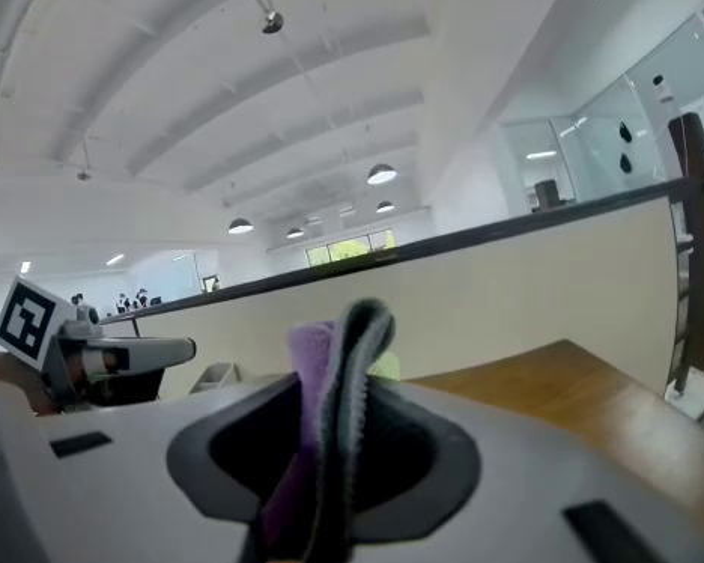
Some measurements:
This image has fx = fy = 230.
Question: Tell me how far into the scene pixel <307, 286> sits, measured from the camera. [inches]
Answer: 19.5 in.

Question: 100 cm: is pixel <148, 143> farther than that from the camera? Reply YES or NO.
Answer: YES.

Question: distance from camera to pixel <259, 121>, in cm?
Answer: 311.1 cm.

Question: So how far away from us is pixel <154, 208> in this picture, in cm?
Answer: 359.4 cm.

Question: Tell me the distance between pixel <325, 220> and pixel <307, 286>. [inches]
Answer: 229.1 in.

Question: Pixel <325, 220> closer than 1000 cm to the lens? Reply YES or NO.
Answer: YES.

